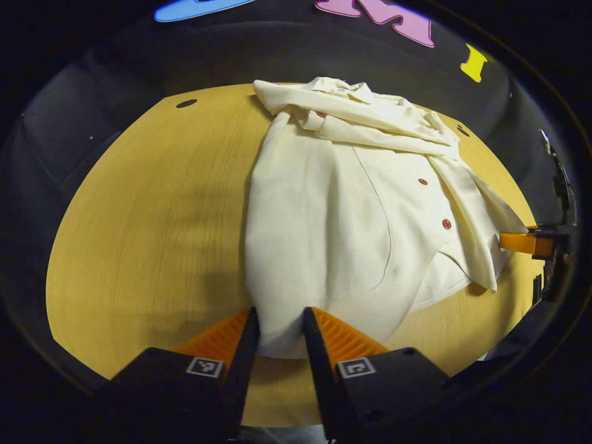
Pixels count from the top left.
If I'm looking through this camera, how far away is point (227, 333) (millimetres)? About 93 millimetres.
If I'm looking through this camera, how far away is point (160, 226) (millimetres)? About 178 millimetres.
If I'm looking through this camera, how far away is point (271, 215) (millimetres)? About 179 millimetres.
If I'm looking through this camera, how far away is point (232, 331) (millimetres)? About 97 millimetres.
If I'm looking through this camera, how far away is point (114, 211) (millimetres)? About 182 millimetres.
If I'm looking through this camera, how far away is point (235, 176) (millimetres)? About 220 millimetres.
